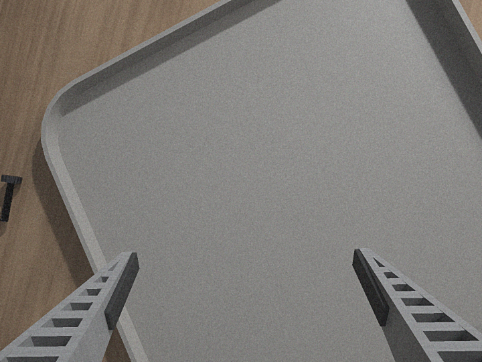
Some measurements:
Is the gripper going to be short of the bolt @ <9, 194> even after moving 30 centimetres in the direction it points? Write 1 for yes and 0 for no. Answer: 0
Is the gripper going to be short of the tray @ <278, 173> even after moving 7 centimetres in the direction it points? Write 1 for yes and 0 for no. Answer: 1
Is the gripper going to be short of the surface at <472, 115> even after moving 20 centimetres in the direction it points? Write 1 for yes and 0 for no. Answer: 0
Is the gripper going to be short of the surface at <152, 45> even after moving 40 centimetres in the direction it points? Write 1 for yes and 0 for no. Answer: 0
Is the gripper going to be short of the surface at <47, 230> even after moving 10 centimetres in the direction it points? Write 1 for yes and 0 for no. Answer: 1
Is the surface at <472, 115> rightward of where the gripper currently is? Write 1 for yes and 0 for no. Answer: 1
